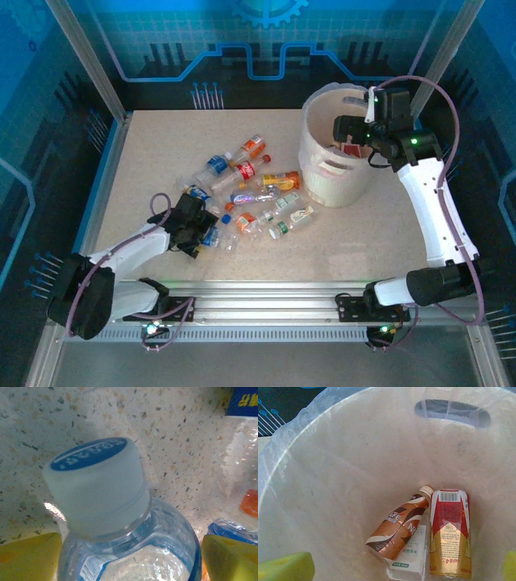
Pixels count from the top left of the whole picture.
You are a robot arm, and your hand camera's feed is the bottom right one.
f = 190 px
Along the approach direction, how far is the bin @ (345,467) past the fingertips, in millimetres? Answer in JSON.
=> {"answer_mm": 173}
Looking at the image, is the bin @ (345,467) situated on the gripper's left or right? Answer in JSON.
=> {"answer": "left"}
